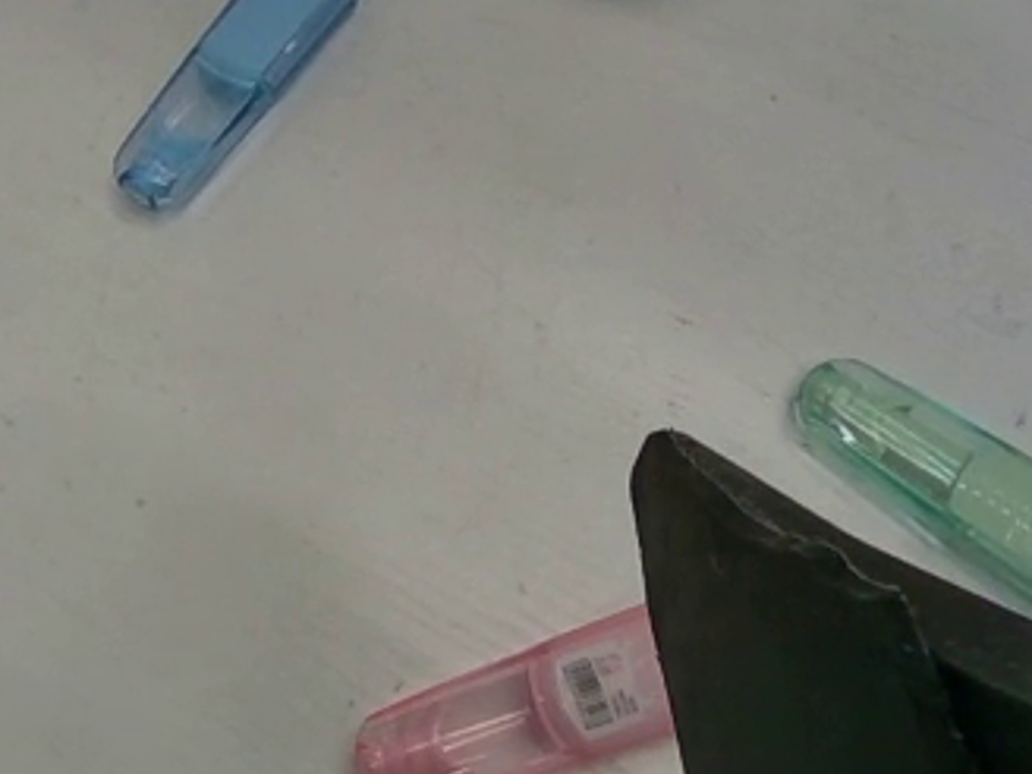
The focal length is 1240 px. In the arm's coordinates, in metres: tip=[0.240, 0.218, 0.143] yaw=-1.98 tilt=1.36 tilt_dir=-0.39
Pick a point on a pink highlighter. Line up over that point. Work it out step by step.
Pink highlighter: at (577, 700)
Going straight down, the gripper lands at: (365, 670)
Error right in the picture ≈ 0.043 m
Error up in the picture ≈ -0.009 m
Picture right, in the arm's axes = (cos(yaw), sin(yaw)) = (cos(-1.98), sin(-1.98)) = (-0.398, -0.917)
Picture up, in the arm's axes = (-sin(yaw), cos(yaw)) = (0.917, -0.398)
Move = error right · picture right + error up · picture up = 0.043 · (-0.398, -0.917) + (-0.009) · (0.917, -0.398) = (-0.025, -0.036) m
Target = tip + move = (0.240, 0.218) + (-0.025, -0.036) = (0.215, 0.182) m
Length of the move = √((-0.025)² + (-0.036)²) = 0.044 m
Lined up to begin with (within 0.02 m)? 0.044 ≥ 0.02, so no
